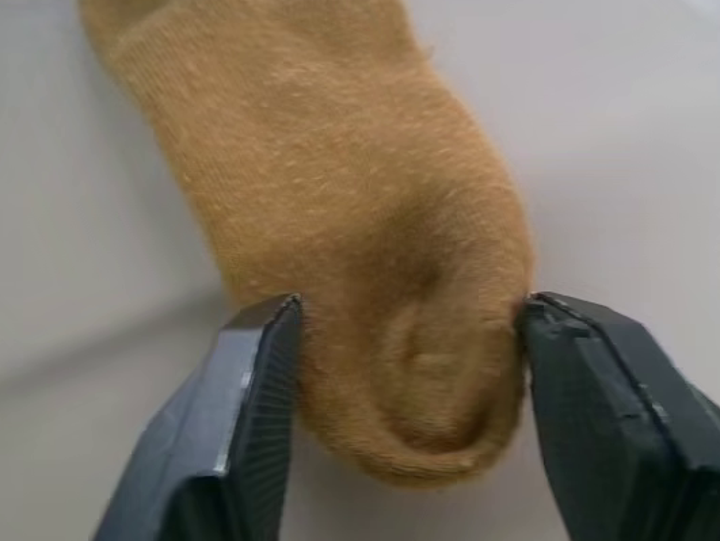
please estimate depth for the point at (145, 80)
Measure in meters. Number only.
0.127

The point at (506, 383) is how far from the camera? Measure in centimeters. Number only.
9.0

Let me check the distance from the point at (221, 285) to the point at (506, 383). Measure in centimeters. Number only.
5.8

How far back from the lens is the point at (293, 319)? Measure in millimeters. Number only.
92

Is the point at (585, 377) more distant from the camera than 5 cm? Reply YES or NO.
YES

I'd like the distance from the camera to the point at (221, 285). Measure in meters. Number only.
0.108

